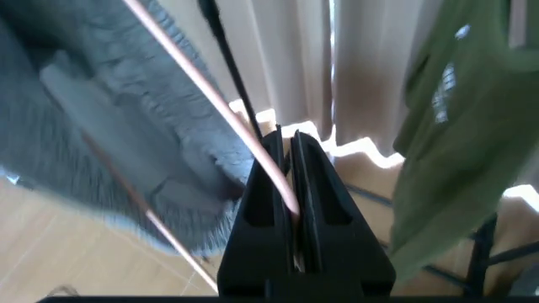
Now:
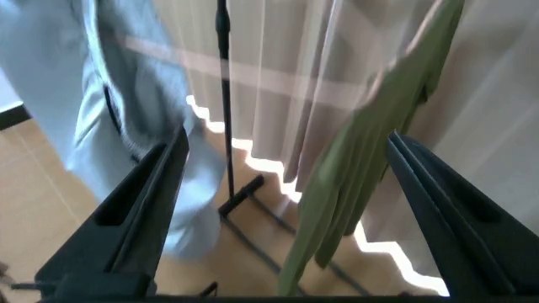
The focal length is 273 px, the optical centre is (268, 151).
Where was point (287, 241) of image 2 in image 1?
hidden
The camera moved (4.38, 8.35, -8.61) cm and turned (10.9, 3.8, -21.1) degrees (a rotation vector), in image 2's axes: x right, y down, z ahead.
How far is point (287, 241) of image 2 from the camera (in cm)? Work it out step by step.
Match in image 1: hidden, so can't triangulate
Estimated depth ≈ 108.7 cm
